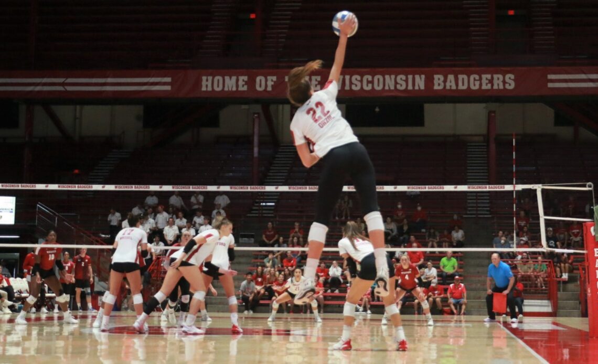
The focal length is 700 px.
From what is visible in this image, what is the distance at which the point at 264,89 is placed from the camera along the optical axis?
21.6 metres

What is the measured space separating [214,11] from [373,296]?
1388 centimetres

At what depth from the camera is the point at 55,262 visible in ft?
43.4

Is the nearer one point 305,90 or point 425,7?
point 305,90

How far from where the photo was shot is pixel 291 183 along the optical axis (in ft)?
81.3

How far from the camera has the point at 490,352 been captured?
7.55 m

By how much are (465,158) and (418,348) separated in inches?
747

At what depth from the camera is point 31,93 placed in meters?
22.2

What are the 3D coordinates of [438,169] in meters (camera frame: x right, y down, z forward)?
(5.01, -0.44, 25.17)

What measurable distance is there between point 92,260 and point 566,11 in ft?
62.2

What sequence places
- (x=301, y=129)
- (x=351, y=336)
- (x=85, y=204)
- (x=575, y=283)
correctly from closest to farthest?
(x=301, y=129) < (x=351, y=336) < (x=575, y=283) < (x=85, y=204)

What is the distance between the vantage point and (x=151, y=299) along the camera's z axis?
9.79 metres

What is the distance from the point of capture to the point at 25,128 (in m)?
23.5

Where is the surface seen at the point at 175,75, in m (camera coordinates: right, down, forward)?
(-3.83, -3.30, 21.86)

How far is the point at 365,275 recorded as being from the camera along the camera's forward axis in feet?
23.9

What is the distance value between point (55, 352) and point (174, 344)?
137 cm

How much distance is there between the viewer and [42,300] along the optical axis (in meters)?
17.5

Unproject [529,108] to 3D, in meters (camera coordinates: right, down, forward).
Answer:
(9.16, -2.94, 28.00)

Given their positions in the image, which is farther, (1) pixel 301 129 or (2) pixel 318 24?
(2) pixel 318 24

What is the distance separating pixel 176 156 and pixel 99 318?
16.5 meters

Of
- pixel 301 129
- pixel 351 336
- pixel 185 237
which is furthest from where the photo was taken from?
pixel 185 237

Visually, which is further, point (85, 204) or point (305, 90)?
point (85, 204)

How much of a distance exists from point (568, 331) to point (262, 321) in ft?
18.2
